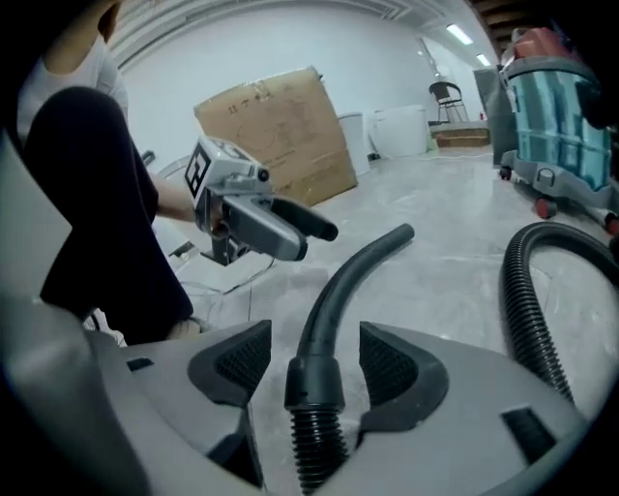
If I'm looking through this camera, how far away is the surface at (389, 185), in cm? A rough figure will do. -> 54 centimetres
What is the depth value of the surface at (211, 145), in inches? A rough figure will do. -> 5 inches
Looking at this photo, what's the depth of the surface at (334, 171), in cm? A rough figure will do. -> 62 centimetres
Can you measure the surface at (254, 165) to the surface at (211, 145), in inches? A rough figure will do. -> 2 inches
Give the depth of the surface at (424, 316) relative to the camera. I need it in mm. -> 134 millimetres
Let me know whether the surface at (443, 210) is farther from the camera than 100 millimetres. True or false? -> true
